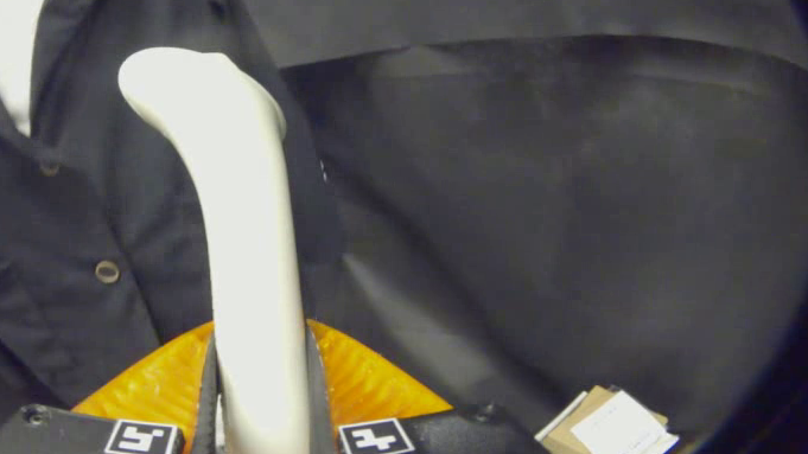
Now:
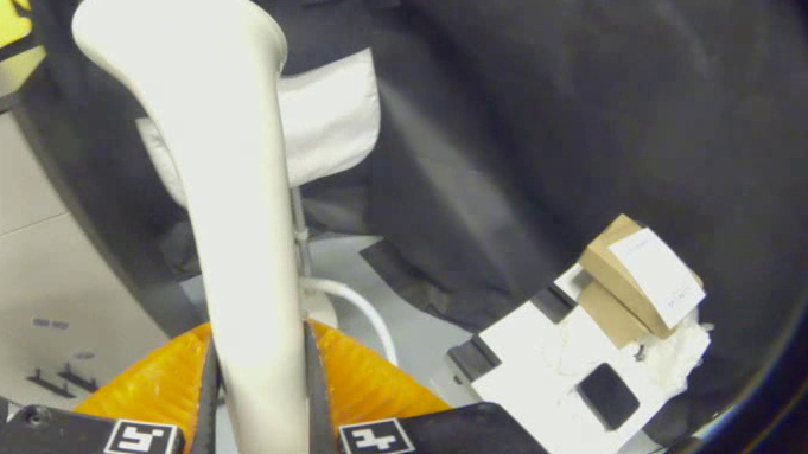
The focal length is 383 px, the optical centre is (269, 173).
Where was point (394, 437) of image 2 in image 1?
on the gripper
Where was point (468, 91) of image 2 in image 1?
[440, 278]
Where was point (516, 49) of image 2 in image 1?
[493, 243]
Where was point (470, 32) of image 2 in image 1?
[439, 222]
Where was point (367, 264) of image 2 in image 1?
hidden
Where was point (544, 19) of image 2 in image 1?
[527, 213]
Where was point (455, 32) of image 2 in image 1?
[421, 221]
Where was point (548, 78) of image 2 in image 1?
[530, 273]
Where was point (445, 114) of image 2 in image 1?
[418, 295]
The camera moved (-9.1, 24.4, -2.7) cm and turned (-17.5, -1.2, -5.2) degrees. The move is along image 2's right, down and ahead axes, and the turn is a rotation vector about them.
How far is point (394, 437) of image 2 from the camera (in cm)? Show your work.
Same point in image 1: it moves with the camera, so can't triangulate
Depth by eye ≈ 5.9 cm
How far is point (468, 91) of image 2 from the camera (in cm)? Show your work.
Same point in image 1: (440, 278)
Lens distortion: too large to triangulate
Depth by eye ≈ 69.4 cm
